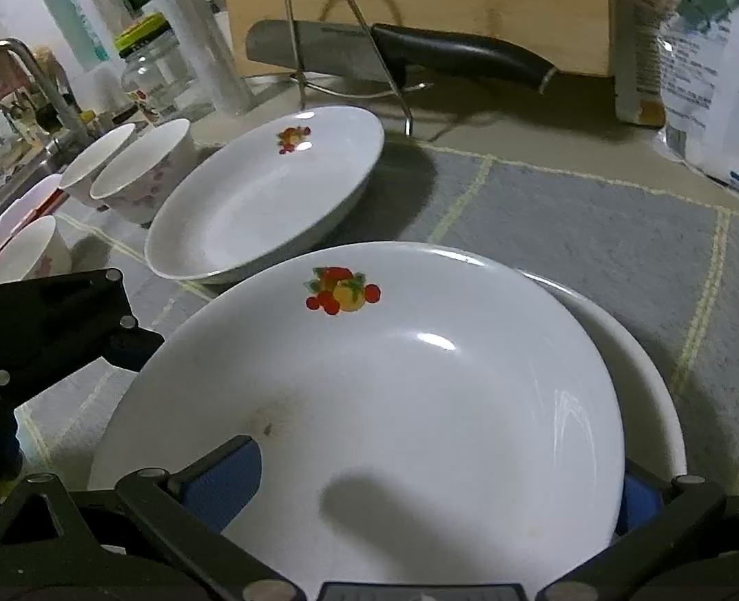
<question>I'd like the distance from the camera to pixel (459, 146). Answer in inches. Return JSON.</question>
<answer>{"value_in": 13.0}</answer>
<question>Straight-line distance, the black-handled knife seen at (397, 49) to the grey checked cloth mat seen at (611, 238)? Answer in inches. Return JSON.</question>
<answer>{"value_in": 7.3}</answer>
<question>How far does pixel (459, 146) sit from pixel (194, 293)? Answer in inches. Return JSON.</question>
<answer>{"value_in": 7.9}</answer>
<question>Depth to the grey checked cloth mat seen at (611, 238), please. Answer in inches. Return JSON.</question>
<answer>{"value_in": 8.9}</answer>
<question>pixel (275, 468) further from lens than the black-handled knife seen at (397, 49)
Return JSON.</question>
<answer>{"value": false}</answer>
<question>please estimate depth for pixel (167, 171)
Answer in inches. Return JSON.</question>
<answer>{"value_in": 15.4}</answer>
